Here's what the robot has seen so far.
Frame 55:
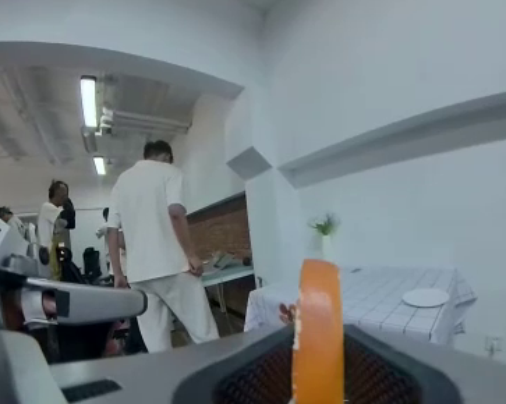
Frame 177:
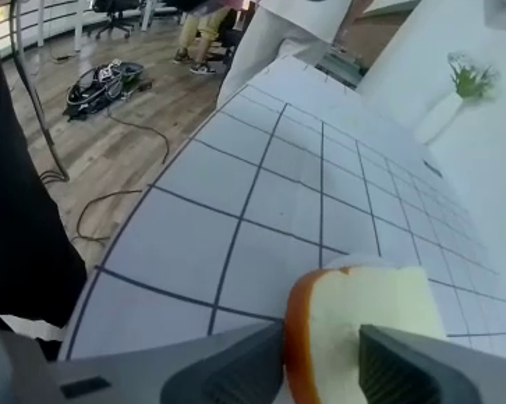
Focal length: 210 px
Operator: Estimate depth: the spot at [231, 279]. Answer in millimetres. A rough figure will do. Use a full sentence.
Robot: The spot at [231, 279] lies at roughly 136 mm from the camera.
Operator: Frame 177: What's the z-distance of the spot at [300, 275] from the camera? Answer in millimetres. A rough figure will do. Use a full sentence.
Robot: The z-distance from the camera to the spot at [300, 275] is 148 mm.
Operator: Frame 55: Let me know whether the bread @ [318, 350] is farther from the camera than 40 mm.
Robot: yes
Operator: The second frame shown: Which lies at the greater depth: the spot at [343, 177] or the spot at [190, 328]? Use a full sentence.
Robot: Of the spot at [343, 177] and the spot at [190, 328], the more remote from the camera is the spot at [343, 177].
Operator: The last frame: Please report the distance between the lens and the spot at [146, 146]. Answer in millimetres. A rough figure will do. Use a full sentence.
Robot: Relative to the camera, the spot at [146, 146] sits at a depth of 1148 mm.
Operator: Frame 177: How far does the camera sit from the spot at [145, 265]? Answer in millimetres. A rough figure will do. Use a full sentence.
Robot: The z-distance from the camera to the spot at [145, 265] is 128 mm.
